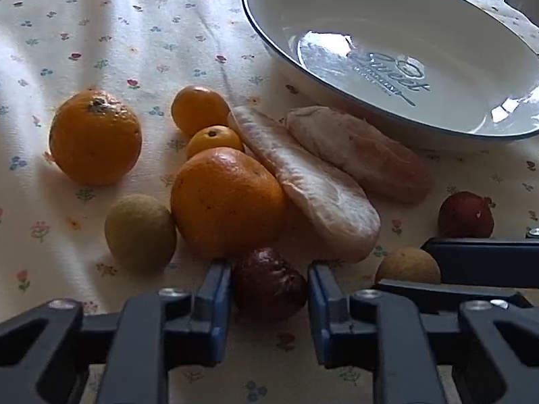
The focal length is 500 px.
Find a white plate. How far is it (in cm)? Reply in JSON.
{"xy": [377, 44], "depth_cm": 34.3}
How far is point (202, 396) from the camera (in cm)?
14.7
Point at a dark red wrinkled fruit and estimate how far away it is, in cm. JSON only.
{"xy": [464, 212], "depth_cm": 20.8}
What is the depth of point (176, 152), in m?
0.23
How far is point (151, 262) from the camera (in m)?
0.17
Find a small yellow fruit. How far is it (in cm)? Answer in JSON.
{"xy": [219, 132], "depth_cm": 20.9}
